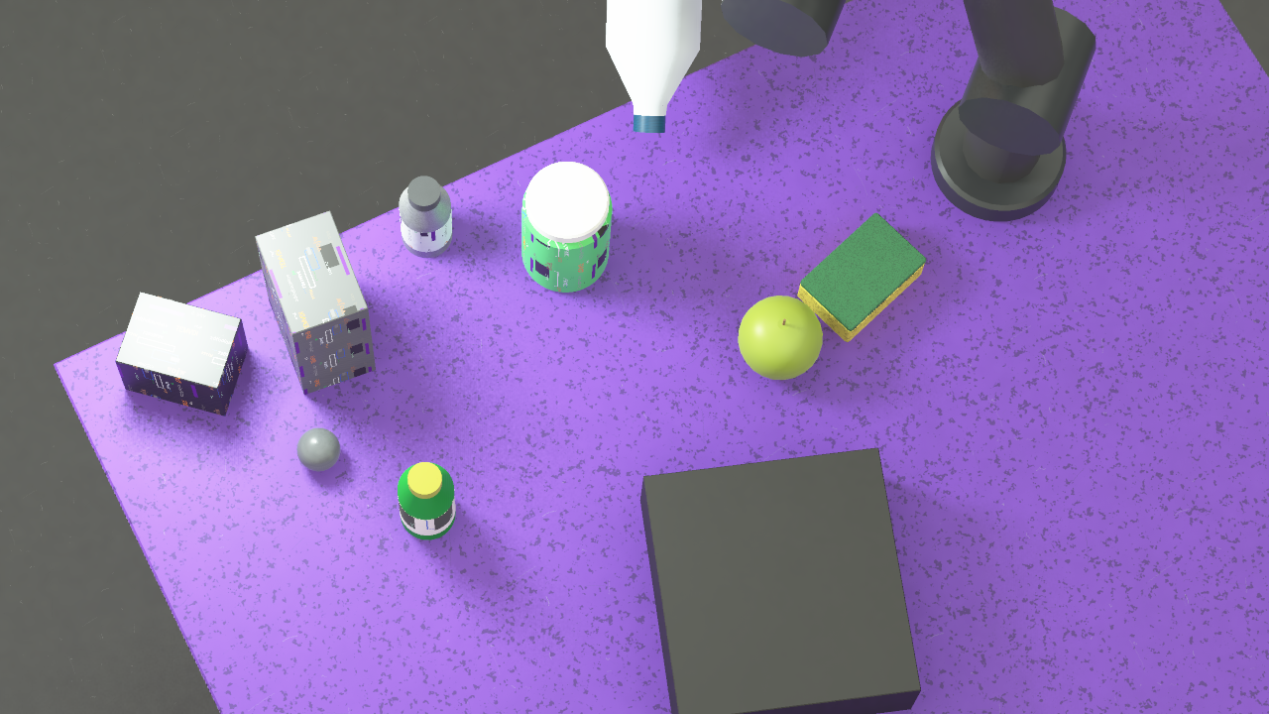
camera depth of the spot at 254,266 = 3.67 m
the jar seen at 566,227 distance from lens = 2.68 m
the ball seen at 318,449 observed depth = 2.70 m
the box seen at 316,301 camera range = 2.61 m
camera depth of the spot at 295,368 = 2.73 m
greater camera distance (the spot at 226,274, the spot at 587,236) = the spot at 226,274
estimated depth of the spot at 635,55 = 2.74 m
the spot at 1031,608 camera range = 2.71 m
